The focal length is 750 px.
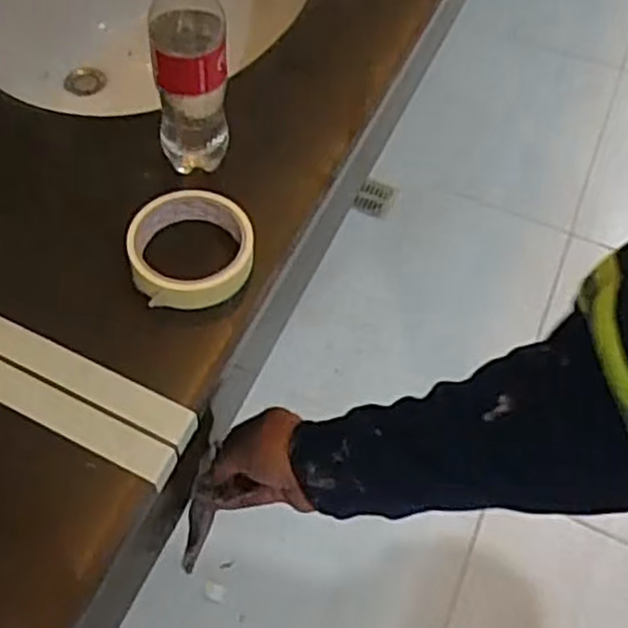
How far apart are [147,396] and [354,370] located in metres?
0.994

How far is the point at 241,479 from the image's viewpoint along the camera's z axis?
0.625 meters

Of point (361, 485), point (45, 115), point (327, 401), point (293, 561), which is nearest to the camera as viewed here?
point (361, 485)

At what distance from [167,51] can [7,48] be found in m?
0.488

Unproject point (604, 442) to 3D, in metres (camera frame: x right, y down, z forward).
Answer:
(0.146, 0.064, 0.399)

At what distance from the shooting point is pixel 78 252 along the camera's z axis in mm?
647

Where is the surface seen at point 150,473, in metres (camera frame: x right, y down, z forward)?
(-0.103, 0.100, 0.472)

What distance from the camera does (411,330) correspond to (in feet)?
4.889

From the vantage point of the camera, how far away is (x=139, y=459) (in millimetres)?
474

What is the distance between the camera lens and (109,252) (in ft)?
2.114

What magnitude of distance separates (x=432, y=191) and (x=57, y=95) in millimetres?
994

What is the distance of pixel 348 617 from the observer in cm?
122.4

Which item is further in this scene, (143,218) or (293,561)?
(293,561)

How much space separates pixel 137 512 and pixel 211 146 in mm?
283

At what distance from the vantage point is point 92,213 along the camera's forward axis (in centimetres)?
63.2

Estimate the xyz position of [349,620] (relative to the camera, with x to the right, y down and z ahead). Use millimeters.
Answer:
(53, 476, 1222)

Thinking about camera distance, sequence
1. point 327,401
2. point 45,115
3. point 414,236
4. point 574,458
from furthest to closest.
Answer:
1. point 414,236
2. point 327,401
3. point 45,115
4. point 574,458

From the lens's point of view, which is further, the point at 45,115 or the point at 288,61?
the point at 288,61

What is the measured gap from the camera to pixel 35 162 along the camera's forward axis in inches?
25.21

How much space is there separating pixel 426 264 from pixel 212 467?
1.003 m

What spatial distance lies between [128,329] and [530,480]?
37.5 cm

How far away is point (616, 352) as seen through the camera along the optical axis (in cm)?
37.6

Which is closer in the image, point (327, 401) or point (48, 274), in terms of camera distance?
point (48, 274)
